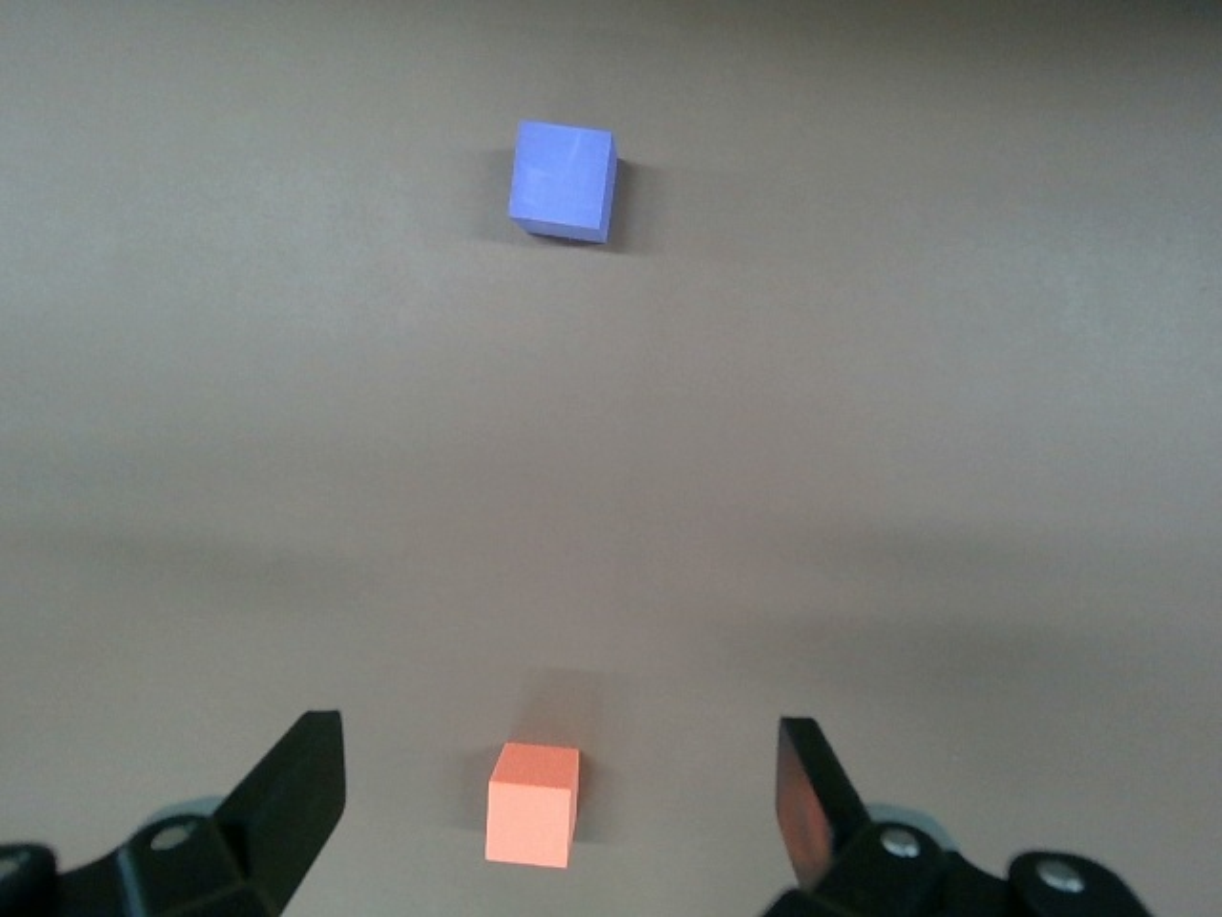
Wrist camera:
Checking: how far is the blue block from my camera right now? 0.471 m
Give your best guess for how wide the blue block is. 0.063 m
